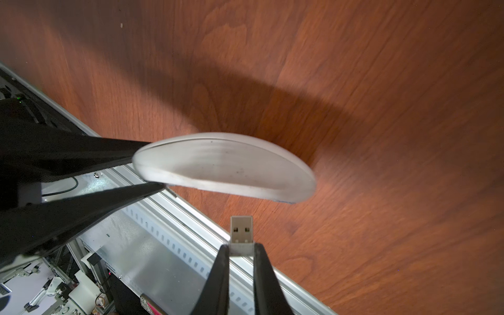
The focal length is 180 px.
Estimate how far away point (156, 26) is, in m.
0.13
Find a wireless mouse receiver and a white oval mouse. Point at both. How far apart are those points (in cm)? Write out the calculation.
Wireless mouse receiver: pixel (241, 229), depth ≈ 9.8 cm
White oval mouse: pixel (226, 166), depth ≈ 8.6 cm
Gap across the image ≈ 3.4 cm
Depth gap = 9.8 - 8.6 = 1.2 cm
Straight-line distance = sqrt(gap across the image^2 + depth gap^2) = sqrt(3.4^2 + 1.2^2) = 3.6 cm
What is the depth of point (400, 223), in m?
0.12
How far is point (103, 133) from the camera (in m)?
0.23
